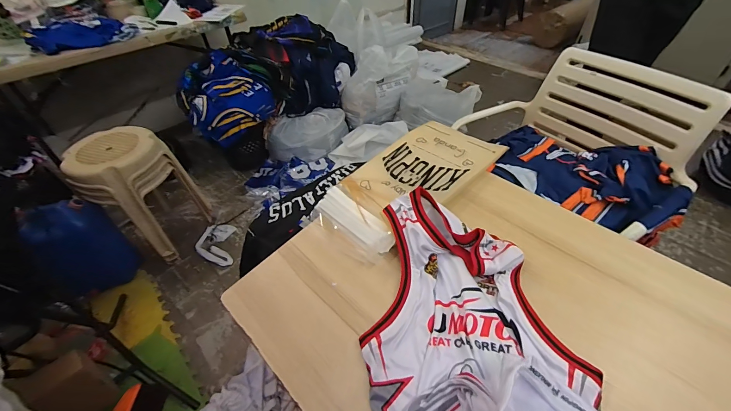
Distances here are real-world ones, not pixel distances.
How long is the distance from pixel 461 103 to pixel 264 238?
144.3 cm

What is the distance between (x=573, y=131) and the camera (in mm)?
1003

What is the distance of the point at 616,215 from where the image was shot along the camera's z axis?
79.4 centimetres

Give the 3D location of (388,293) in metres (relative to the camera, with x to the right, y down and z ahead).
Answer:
(0.041, 0.156, 0.560)

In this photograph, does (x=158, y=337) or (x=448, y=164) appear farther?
(x=158, y=337)

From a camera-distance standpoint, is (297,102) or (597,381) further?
(297,102)

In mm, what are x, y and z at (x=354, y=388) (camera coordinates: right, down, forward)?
(-17, 271, 468)

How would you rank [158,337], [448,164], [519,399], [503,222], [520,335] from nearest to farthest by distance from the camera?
[519,399] < [520,335] < [503,222] < [448,164] < [158,337]

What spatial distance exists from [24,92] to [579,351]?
216.4 cm

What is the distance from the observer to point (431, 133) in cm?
81.9

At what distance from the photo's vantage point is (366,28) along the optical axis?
6.859ft

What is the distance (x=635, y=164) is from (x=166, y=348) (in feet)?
5.327

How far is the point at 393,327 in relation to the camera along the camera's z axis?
51.9cm

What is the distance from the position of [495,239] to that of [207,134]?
1.467 m

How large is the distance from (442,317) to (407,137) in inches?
18.49

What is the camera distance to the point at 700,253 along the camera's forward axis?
1.400 m

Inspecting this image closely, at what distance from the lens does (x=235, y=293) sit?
59.3 cm

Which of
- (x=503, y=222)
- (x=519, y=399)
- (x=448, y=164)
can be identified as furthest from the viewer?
(x=448, y=164)

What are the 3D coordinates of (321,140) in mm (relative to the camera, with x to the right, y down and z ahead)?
(-253, -373, 1826)

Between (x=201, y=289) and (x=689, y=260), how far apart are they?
2.106 m

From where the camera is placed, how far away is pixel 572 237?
0.605 meters

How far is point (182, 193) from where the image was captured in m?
1.798

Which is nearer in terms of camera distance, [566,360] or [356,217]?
[566,360]
